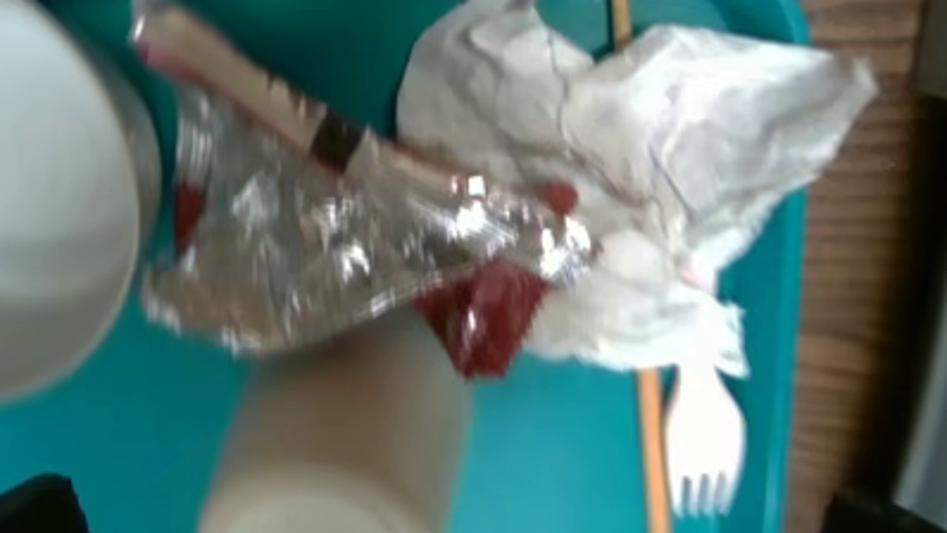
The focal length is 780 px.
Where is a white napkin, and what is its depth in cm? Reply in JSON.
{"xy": [686, 127], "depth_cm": 20.4}
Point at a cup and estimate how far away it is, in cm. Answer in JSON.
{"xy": [322, 519], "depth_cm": 17.7}
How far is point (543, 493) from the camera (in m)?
0.27
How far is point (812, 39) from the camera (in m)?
0.23
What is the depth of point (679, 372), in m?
0.25
